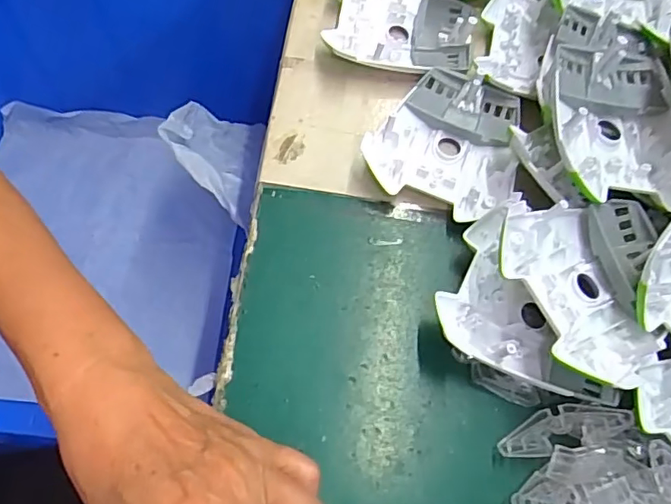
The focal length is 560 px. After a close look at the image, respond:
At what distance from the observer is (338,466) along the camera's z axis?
29.3 centimetres

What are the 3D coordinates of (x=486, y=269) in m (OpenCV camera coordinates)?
(0.088, 0.010, 0.324)

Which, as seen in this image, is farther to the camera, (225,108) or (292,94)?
(225,108)

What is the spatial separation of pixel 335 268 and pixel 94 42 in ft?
1.783

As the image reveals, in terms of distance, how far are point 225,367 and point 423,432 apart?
4.50 inches

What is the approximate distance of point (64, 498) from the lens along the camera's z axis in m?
0.423

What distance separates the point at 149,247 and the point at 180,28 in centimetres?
28.6

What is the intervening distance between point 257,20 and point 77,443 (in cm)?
52.4

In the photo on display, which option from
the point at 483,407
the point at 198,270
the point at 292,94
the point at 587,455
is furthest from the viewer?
the point at 198,270

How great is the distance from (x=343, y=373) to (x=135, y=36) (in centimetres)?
55.9

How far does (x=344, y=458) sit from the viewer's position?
295 millimetres

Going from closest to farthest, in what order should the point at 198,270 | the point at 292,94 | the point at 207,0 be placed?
1. the point at 292,94
2. the point at 207,0
3. the point at 198,270

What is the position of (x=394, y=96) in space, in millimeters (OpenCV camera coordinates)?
(42, -111, 398)

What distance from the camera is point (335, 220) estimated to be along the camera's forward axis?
13.97 inches

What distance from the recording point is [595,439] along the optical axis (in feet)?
0.921

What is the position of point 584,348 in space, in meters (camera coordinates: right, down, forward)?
(0.123, 0.048, 0.275)

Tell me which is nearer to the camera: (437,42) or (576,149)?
(576,149)

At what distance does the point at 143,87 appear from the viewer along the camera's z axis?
75.6 centimetres

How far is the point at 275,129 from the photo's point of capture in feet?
1.251

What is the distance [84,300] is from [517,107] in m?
0.300

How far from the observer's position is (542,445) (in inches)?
11.30

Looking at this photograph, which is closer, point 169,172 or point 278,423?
point 278,423

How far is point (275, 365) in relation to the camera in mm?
313
